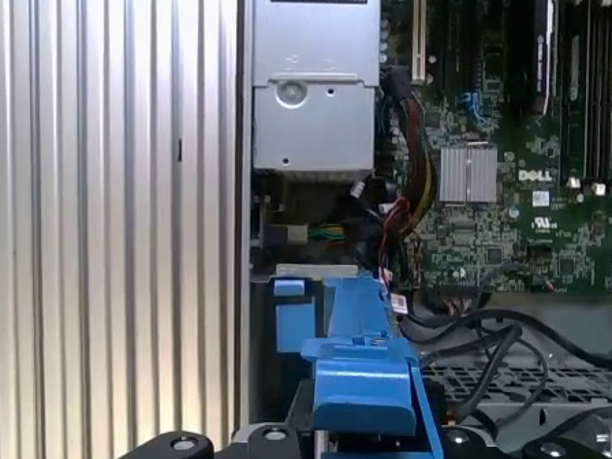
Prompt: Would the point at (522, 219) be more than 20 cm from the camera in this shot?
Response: yes

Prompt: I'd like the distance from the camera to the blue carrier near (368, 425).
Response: about 10.1 cm

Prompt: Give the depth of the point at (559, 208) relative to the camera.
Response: about 42.4 cm

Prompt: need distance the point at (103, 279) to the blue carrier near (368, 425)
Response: about 38.6 cm

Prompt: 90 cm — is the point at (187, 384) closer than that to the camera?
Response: yes

